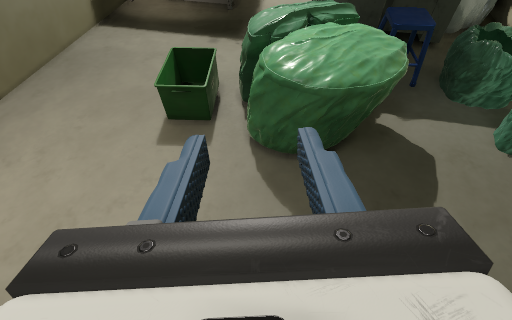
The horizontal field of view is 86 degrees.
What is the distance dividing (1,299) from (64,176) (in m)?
0.642

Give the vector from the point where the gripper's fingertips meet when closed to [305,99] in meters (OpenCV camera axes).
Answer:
(0.234, -0.276, 1.136)

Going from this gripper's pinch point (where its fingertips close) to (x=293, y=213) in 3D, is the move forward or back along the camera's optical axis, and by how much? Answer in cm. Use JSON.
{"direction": "forward", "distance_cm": 124.9}

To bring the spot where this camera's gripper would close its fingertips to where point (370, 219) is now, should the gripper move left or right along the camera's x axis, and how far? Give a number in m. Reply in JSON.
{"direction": "right", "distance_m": 0.033}

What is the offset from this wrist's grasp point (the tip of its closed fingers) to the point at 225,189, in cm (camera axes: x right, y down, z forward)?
(-16.4, 16.9, 134.6)

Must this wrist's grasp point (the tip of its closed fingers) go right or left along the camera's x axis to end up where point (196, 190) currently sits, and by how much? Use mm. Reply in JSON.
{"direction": "left", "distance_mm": 26}

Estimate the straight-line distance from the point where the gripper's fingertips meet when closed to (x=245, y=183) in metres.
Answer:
1.378

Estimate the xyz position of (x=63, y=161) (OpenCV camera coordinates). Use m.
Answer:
(-1.146, 0.009, 1.649)

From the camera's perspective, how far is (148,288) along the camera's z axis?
6.3 centimetres

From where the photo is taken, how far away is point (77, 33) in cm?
257.8

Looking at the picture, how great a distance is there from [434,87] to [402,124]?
539mm

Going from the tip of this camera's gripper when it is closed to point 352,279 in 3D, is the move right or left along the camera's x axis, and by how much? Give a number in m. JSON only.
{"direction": "right", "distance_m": 0.023}

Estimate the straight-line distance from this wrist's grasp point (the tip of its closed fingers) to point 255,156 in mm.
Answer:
1492

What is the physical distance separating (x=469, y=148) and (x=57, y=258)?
2096 millimetres

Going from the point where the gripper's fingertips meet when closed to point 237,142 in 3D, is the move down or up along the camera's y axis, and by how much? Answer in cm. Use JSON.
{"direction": "up", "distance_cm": 10.1}

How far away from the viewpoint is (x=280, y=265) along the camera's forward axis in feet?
0.209

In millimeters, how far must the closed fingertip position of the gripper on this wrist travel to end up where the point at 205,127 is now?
1700

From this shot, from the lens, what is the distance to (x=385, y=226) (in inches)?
2.81

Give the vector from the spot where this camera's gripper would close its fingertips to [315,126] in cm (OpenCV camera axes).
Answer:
(30.6, -16.3, 125.1)

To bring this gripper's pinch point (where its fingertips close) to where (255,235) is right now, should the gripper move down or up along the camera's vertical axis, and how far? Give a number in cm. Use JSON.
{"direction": "down", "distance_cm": 2.8}
